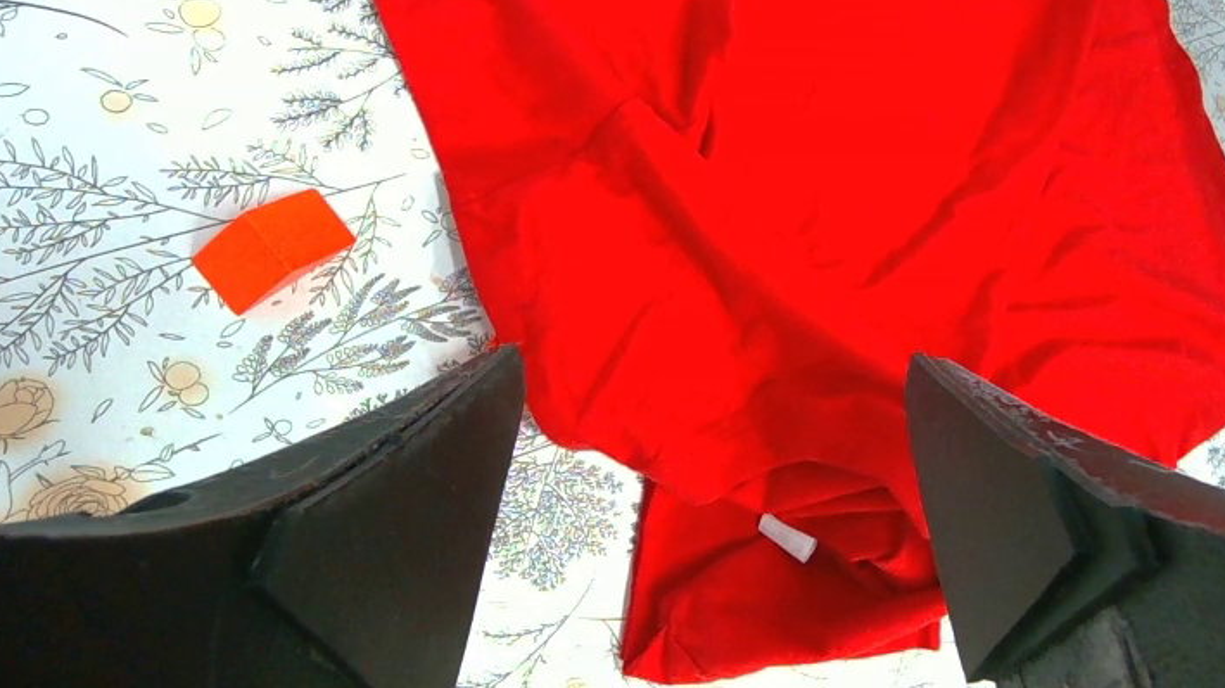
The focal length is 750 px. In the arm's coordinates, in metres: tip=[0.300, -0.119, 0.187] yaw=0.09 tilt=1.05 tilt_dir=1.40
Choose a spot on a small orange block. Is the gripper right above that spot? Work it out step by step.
Small orange block: pixel (291, 230)
Where the gripper would land: (556, 372)
Error right in the picture ≈ -0.093 m
Error up in the picture ≈ 0.050 m
Picture right, in the arm's axes = (cos(yaw), sin(yaw)) = (cos(0.09), sin(0.09)) = (0.996, 0.090)
Picture up, in the arm's axes = (-sin(yaw), cos(yaw)) = (-0.090, 0.996)
Move = error right × picture right + error up × picture up = -0.093 × (0.996, 0.090) + 0.050 × (-0.090, 0.996) = (-0.097, 0.041) m
Target = tip + move = (0.300, -0.119) + (-0.097, 0.041) = (0.203, -0.078) m
Distance to move = √((-0.097)² + 0.041²) = 0.105 m
Lined up (within 0.02 m)? 0.105 ≥ 0.02, so no
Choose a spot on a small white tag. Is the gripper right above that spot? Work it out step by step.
Small white tag: pixel (799, 545)
Where the gripper would land: (556, 372)
Error right in the picture ≈ 0.108 m
Error up in the picture ≈ -0.075 m
Picture right, in the arm's axes = (cos(yaw), sin(yaw)) = (cos(0.09), sin(0.09)) = (0.996, 0.090)
Picture up, in the arm's axes = (-sin(yaw), cos(yaw)) = (-0.090, 0.996)
Move = error right × picture right + error up × picture up = 0.108 × (0.996, 0.090) + (-0.075) × (-0.090, 0.996) = (0.114, -0.065) m
Target = tip + move = (0.300, -0.119) + (0.114, -0.065) = (0.414, -0.184) m
Distance to move = √(0.114² + (-0.065)²) = 0.131 m
Lined up (within 0.02 m)? 0.131 ≥ 0.02, so no
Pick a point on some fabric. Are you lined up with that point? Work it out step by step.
Fabric: pixel (942, 185)
Where the gripper would land: (556, 372)
Error right in the picture ≈ 0.204 m
Error up in the picture ≈ 0.098 m
Picture right, in the arm's axes = (cos(yaw), sin(yaw)) = (cos(0.09), sin(0.09)) = (0.996, 0.090)
Picture up, in the arm's axes = (-sin(yaw), cos(yaw)) = (-0.090, 0.996)
Move = error right × picture right + error up × picture up = 0.204 × (0.996, 0.090) + 0.098 × (-0.090, 0.996) = (0.194, 0.116) m
Target = tip + move = (0.300, -0.119) + (0.194, 0.116) = (0.494, -0.003) m
Distance to move = √(0.194² + 0.116²) = 0.226 m
Lined up (within 0.02 m)? 0.226 ≥ 0.02, so no
